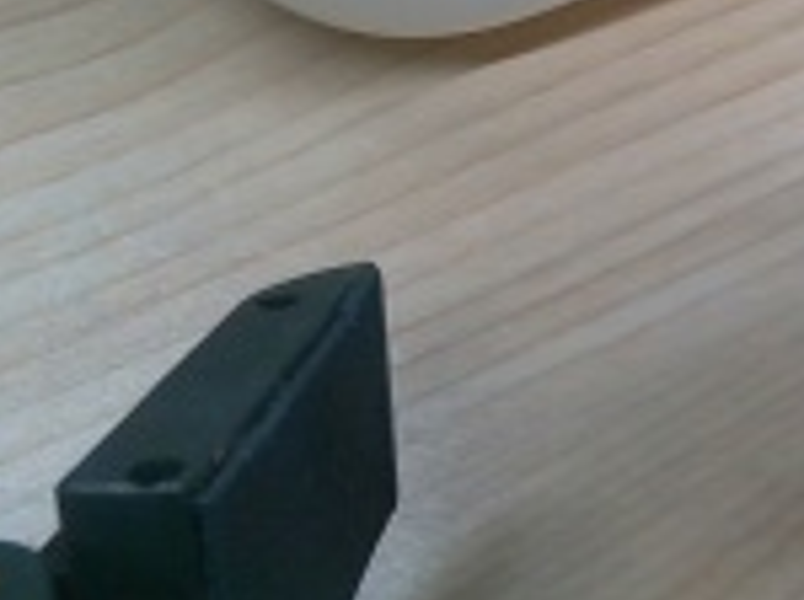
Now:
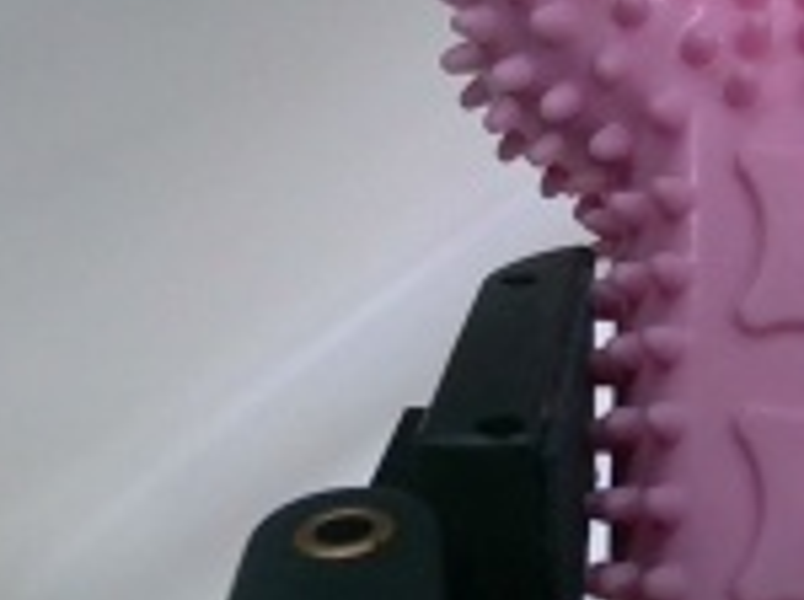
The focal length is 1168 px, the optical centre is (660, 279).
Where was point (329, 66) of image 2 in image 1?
out of view
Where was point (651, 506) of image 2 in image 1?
moved
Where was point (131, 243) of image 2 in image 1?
out of view
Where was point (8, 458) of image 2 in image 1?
out of view
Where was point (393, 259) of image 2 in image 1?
out of view
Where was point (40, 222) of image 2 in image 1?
out of view
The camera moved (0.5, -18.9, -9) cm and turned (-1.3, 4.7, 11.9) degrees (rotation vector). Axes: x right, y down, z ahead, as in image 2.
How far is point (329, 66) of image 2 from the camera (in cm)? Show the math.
Match in image 1: out of view, so can't triangulate
Depth ~ 26.5 cm
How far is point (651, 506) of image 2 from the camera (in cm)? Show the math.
Match in image 1: it moved, so can't triangulate
Depth ~ 7.7 cm
